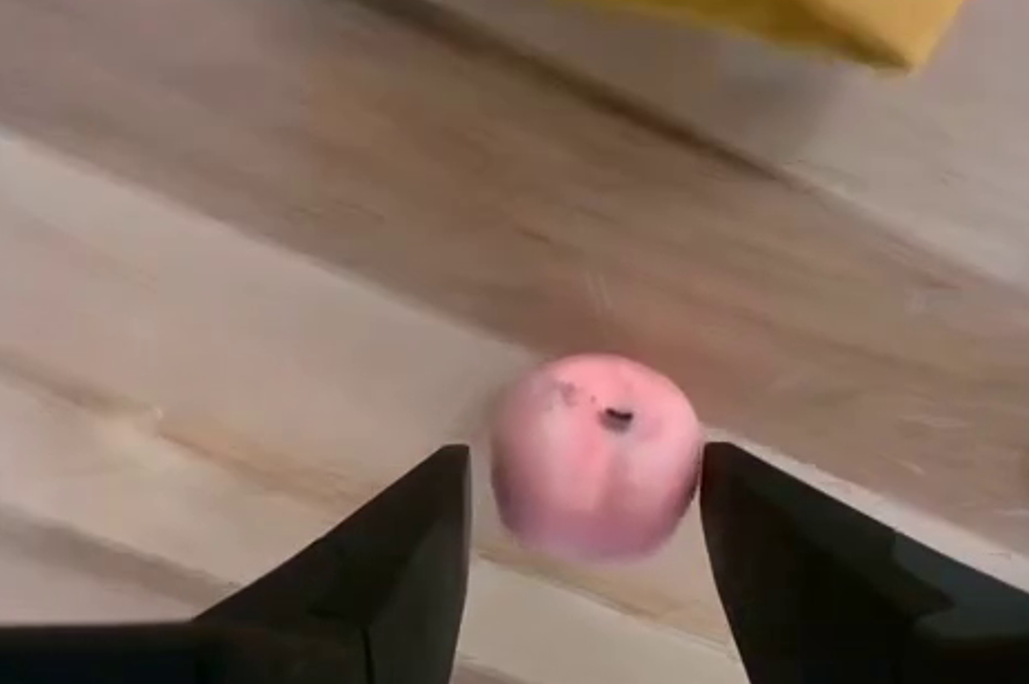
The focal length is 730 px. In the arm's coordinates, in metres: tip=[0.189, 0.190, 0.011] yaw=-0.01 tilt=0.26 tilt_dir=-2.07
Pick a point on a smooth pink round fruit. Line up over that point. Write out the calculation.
Smooth pink round fruit: at (596, 458)
Spot straight below the gripper: (597, 474)
Error right in the picture ≈ 0.000 m
Error up in the picture ≈ 0.011 m
Picture right, in the arm's axes = (cos(yaw), sin(yaw)) = (cos(-0.01), sin(-0.01)) = (1.000, -0.010)
Picture up, in the arm's axes = (-sin(yaw), cos(yaw)) = (0.010, 1.000)
Move = error right × picture right + error up × picture up = 0.000 × (1.000, -0.010) + 0.011 × (0.010, 1.000) = (0.000, 0.011) m
Goal = tip + move = (0.189, 0.190) + (0.000, 0.011) = (0.189, 0.201) m
Length of the move = √(0.000² + 0.011²) = 0.011 m
Already lined up (within 0.02 m)? 0.011 < 0.02, so yes
